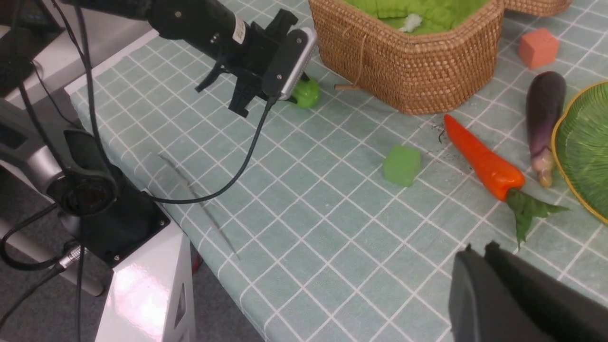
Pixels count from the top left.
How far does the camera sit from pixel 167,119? 73.3 centimetres
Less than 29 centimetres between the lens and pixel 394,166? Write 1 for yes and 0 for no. 0
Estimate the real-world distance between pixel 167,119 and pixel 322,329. 45.4 centimetres
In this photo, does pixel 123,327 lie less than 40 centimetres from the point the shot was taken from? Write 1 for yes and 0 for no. 0
